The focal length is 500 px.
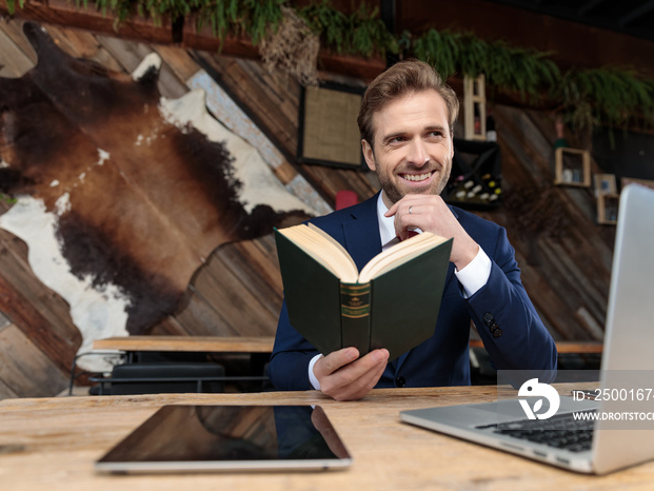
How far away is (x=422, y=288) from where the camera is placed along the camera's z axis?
0.86 m

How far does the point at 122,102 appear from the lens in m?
2.98

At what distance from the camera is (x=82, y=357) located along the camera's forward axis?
274 cm

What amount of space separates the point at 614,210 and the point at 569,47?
4.91ft

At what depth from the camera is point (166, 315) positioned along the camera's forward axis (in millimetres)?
2949

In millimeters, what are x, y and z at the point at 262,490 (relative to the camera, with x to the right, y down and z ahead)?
(-56, 214, 436)

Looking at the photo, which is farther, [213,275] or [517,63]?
[517,63]

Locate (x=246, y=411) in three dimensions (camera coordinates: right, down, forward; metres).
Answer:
(-0.12, 0.24, 0.74)

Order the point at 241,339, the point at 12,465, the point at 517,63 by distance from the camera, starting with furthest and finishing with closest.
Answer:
1. the point at 517,63
2. the point at 241,339
3. the point at 12,465

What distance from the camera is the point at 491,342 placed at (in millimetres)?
1120

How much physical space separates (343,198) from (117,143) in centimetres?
141

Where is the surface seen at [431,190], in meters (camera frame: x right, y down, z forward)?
(0.32, -0.17, 1.51)

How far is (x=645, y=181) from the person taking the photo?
14.4 feet

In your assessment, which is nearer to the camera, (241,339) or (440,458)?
(440,458)

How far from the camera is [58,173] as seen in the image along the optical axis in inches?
111

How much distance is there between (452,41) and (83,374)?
319cm

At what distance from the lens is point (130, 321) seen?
9.42 feet

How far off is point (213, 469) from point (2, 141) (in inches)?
115

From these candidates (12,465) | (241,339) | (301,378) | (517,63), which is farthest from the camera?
(517,63)

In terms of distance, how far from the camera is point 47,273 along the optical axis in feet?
9.07

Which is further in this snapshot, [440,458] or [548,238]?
[548,238]

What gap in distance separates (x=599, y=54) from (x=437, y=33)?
1.99 meters

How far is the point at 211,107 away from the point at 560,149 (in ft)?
9.04
